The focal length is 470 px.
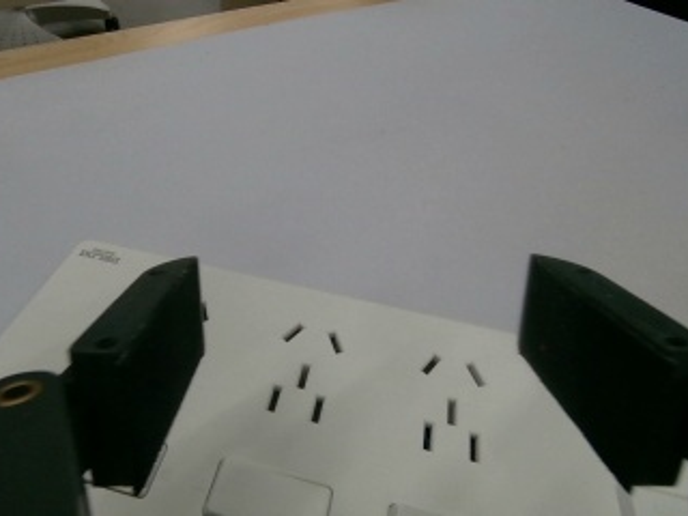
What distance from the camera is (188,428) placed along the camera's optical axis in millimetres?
122

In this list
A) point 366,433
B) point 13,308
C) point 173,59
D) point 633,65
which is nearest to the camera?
point 366,433

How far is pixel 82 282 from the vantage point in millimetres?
151

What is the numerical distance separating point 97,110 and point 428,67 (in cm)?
23.9

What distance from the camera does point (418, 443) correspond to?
0.13 m

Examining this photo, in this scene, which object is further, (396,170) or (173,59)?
(173,59)

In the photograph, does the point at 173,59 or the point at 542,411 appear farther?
the point at 173,59

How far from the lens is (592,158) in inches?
11.46

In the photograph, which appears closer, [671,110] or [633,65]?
[671,110]

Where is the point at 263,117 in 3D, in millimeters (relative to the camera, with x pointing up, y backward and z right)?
(87, -286, -50)

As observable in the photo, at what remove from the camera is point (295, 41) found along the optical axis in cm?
37.2

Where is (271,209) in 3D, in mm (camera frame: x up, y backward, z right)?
(24, -226, -35)

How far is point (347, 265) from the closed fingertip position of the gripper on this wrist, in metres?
0.09

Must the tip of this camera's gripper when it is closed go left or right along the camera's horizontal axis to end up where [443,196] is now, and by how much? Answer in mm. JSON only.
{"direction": "right", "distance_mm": 50}

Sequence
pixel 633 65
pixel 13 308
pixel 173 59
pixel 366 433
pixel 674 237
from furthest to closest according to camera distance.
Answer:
pixel 633 65 > pixel 173 59 > pixel 674 237 > pixel 13 308 > pixel 366 433

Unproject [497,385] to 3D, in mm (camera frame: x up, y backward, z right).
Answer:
(-38, -143, 46)

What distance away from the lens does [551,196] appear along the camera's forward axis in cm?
25.8

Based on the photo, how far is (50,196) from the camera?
0.21 m

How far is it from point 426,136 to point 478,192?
56mm

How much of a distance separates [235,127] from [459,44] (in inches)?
9.06

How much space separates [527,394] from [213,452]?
0.302 ft

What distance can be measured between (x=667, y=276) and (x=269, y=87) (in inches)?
9.95

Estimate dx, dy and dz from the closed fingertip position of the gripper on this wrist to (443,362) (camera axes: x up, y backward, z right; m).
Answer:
(-0.025, -0.033, 0.029)

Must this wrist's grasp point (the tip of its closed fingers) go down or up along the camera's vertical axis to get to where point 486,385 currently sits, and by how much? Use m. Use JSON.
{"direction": "down", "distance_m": 0.031}

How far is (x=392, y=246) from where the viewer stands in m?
0.22

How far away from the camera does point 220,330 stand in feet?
0.48

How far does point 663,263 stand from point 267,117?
22.5 centimetres
